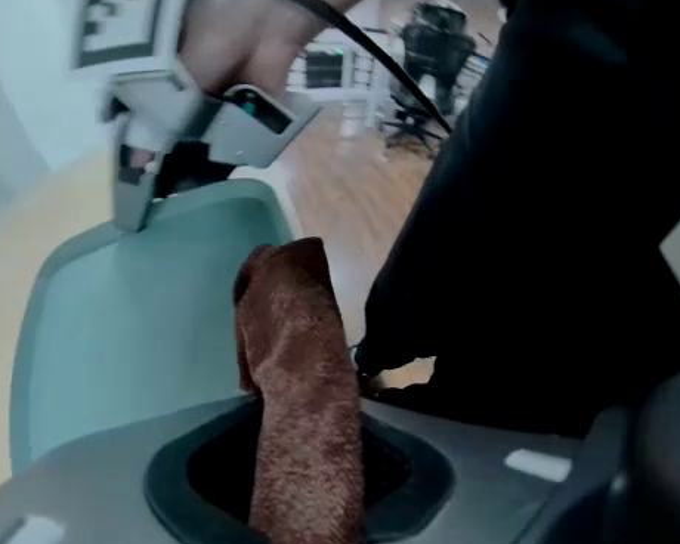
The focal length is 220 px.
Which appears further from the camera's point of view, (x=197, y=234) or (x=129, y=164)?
(x=197, y=234)

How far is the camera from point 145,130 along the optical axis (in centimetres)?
8.9

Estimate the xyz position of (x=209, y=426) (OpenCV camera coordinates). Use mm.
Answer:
(-40, 50, 54)

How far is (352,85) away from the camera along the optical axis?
2291mm

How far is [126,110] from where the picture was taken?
0.252ft

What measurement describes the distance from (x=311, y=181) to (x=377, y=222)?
0.544m

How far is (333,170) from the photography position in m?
1.578

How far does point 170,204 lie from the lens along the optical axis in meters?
0.154

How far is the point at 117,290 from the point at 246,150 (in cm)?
14.1

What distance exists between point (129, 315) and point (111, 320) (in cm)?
1.7

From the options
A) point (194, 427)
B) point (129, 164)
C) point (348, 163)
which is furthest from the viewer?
point (348, 163)

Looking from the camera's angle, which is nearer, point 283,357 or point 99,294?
point 283,357

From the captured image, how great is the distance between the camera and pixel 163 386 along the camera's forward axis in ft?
0.295

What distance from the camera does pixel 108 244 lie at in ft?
0.444

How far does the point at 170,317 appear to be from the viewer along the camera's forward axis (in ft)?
0.371

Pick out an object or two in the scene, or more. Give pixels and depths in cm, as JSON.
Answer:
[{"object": "brown cloth", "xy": [299, 373], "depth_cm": 7.9}]

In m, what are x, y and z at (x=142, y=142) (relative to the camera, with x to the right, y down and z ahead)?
(-0.115, -0.083, 0.093)

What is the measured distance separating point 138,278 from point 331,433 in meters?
0.167
